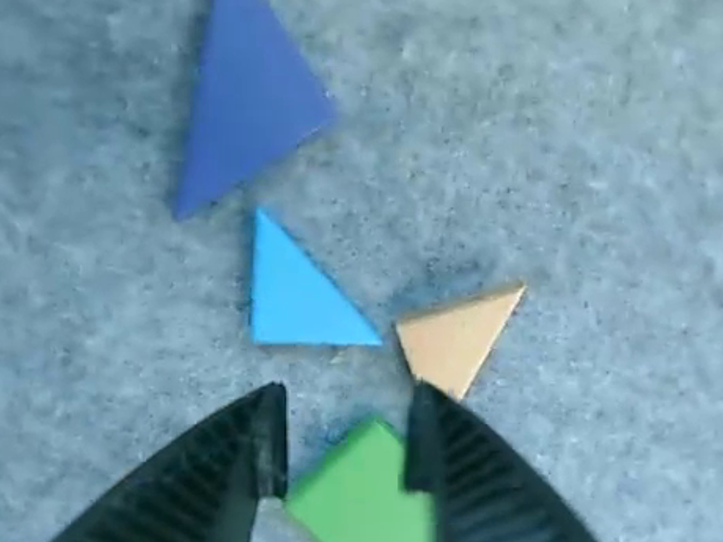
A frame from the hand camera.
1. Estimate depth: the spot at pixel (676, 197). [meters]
0.19
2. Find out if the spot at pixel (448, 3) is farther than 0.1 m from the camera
yep
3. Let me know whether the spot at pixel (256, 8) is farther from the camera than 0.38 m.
nope
